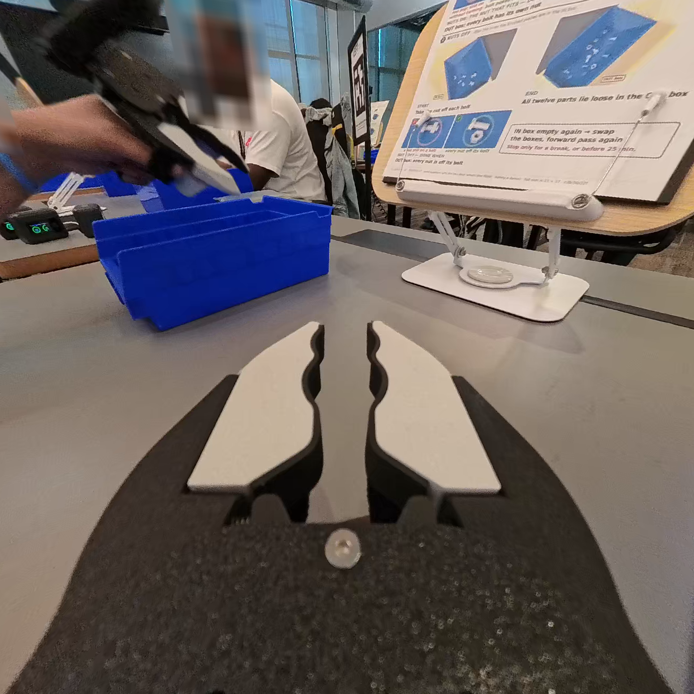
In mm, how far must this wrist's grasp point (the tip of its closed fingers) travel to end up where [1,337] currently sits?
482

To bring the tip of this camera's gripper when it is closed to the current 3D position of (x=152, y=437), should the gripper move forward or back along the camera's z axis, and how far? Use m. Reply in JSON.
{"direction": "forward", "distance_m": 0.082}

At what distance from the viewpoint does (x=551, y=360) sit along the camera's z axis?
0.929ft

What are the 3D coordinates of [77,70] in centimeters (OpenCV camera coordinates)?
(-24.8, -25.5, 26.8)

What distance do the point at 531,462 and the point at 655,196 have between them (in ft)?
0.958

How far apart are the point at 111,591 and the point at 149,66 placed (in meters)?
0.452

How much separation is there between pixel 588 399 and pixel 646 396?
0.048 metres

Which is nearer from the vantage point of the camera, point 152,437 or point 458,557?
point 458,557

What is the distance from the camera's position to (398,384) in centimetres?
9.0

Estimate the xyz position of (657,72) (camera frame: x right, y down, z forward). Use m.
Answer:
(0.248, -0.219, 0.233)

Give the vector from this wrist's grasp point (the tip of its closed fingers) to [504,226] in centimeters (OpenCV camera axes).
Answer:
(101.2, -76.3, 172.8)

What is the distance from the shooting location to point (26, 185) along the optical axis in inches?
11.88

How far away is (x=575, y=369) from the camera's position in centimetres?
27.0

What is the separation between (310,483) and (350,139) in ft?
5.026

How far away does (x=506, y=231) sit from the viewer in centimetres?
186.3

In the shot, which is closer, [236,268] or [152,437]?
[152,437]

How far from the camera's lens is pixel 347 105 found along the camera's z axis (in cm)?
125.8

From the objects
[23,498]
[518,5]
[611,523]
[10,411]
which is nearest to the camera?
[611,523]

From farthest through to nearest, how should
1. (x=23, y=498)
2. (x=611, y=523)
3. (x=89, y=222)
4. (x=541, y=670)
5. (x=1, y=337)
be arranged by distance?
(x=89, y=222) → (x=1, y=337) → (x=23, y=498) → (x=611, y=523) → (x=541, y=670)

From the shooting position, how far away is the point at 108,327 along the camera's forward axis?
14.65 inches

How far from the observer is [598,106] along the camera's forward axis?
0.254 metres

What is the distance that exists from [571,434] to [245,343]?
0.310 metres

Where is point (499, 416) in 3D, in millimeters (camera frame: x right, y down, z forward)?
(42, 19, 79)

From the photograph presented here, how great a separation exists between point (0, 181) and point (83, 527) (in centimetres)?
34.0

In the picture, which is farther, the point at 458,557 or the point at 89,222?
the point at 89,222

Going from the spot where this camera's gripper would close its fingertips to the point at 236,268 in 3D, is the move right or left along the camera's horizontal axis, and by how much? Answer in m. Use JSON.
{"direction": "left", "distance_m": 0.143}

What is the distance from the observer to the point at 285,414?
8.0 centimetres
